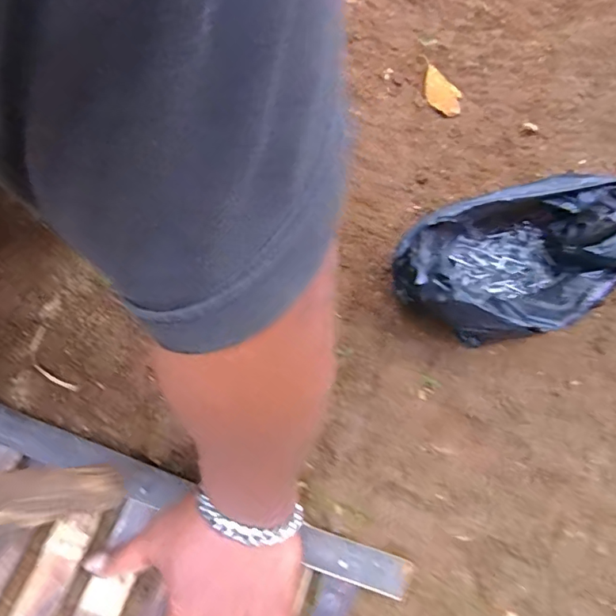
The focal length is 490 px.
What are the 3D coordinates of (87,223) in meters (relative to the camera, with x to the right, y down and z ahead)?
(-0.063, -0.024, 0.139)

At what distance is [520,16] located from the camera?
0.633 m

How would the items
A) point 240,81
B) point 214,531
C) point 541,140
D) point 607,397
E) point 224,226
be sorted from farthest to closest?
point 541,140
point 607,397
point 214,531
point 224,226
point 240,81

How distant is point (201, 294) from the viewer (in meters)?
0.148

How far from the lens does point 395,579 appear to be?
366mm

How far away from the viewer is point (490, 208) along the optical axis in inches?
16.41

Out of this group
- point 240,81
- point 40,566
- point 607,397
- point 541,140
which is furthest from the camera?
point 541,140

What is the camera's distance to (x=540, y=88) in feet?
1.901

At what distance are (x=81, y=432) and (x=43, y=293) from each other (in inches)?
5.66

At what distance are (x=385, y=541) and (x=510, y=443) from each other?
13.4cm

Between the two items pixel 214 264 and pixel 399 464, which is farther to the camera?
pixel 399 464

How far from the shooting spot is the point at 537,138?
0.547m

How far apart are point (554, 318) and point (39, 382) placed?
17.57 inches

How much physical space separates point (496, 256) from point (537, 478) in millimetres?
201

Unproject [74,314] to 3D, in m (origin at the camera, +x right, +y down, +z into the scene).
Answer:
(-0.223, 0.006, 0.464)

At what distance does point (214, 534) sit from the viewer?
1.091 feet

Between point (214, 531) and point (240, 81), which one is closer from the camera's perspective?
point (240, 81)

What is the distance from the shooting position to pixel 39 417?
0.425 m

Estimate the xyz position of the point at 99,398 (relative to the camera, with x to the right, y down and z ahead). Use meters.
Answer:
(-0.186, 0.081, 0.432)

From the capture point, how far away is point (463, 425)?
0.421 metres

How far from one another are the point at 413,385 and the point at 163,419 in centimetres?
22.1

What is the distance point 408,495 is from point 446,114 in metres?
0.412

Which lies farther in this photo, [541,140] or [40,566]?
[541,140]
